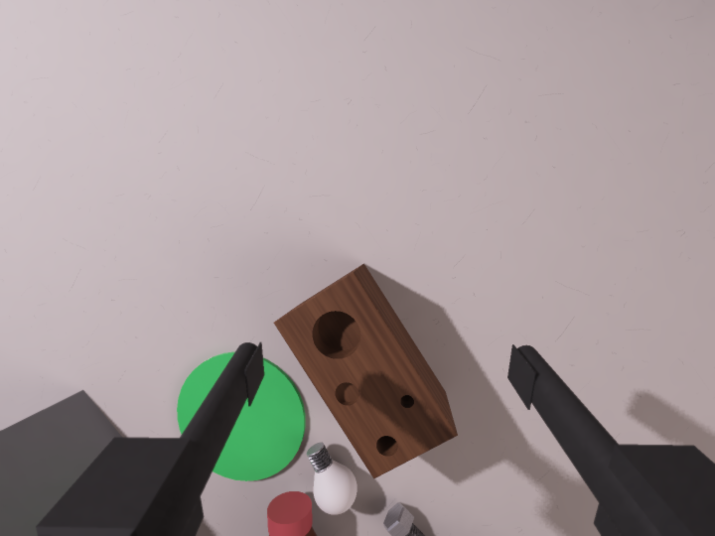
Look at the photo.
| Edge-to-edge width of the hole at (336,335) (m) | 0.027 |
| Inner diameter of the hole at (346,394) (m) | 0.014 |
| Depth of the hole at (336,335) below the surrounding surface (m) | 0.015 |
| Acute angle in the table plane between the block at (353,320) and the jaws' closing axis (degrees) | 57 |
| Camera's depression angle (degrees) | 81 |
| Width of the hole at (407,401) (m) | 0.008 |
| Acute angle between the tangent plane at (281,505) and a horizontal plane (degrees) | 90 |
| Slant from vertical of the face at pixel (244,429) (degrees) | 90 |
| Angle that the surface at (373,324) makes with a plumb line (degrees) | 90 |
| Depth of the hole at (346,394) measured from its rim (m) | 0.005 |
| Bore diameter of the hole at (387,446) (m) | 0.012 |
